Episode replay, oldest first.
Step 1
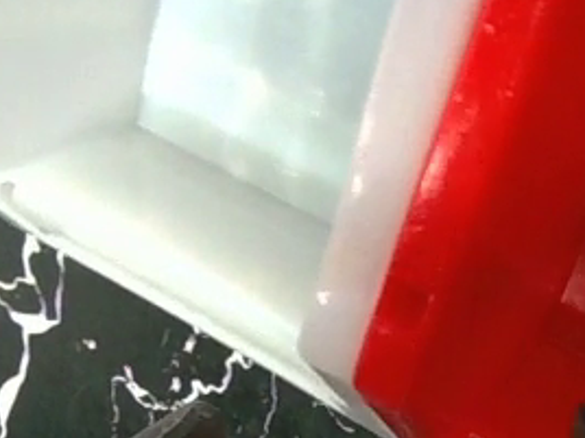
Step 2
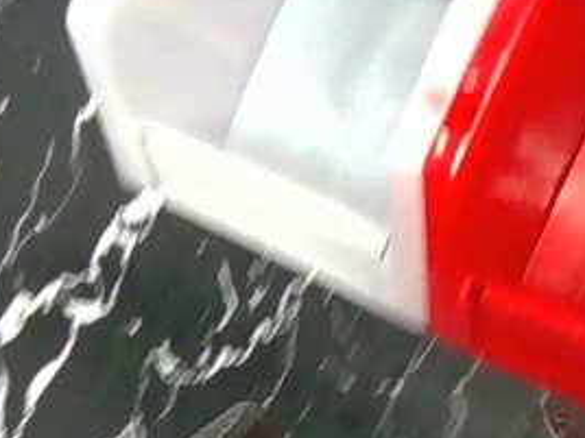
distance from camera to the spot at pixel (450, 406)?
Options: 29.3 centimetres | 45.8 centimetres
29.3 centimetres
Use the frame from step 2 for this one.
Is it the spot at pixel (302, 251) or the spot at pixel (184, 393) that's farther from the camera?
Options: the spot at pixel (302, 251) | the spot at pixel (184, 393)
the spot at pixel (184, 393)
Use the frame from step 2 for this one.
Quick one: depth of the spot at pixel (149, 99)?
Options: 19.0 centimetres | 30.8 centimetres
30.8 centimetres
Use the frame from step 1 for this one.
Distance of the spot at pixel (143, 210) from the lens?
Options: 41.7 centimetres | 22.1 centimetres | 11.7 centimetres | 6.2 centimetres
22.1 centimetres
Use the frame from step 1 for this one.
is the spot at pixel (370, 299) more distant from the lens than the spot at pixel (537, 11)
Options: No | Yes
Yes
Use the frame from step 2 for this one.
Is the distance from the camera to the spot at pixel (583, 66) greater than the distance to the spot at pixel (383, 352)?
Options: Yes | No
No
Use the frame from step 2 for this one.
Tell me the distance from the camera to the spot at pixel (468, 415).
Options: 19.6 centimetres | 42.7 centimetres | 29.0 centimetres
29.0 centimetres
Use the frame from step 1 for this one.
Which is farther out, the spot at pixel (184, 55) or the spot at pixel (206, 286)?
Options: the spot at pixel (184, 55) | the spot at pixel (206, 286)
the spot at pixel (184, 55)
